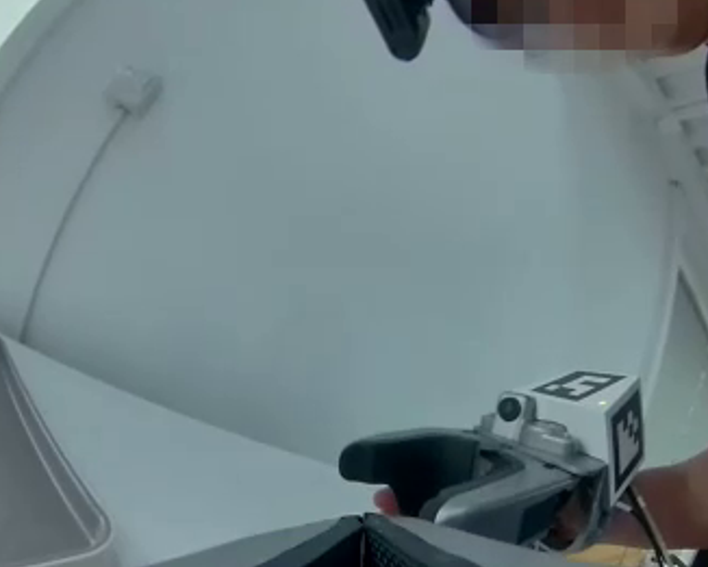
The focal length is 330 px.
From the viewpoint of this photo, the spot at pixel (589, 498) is 15.0 centimetres away.
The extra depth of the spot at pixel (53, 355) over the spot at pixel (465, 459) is 26.2 centimetres.
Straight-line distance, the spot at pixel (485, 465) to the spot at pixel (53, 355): 68.9 centimetres.
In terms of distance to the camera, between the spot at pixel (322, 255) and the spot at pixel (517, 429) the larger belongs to the spot at pixel (322, 255).
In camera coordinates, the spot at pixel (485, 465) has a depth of 18.9 centimetres.
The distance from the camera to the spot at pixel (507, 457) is 17.5 centimetres.
